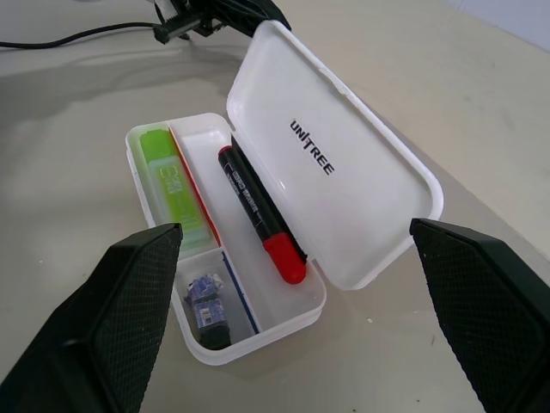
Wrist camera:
Depth order question: does the surface at [360, 277] come after the surface at [534, 200] going away from the camera? Yes or no?
No.
The surface at [516, 311] vs the surface at [320, 262]: is the first one farther from the camera? Yes or no?
No.
I'd like the distance from the camera to the surface at [485, 270]. Use inches. No need to be exact.
Roughly 3 inches.
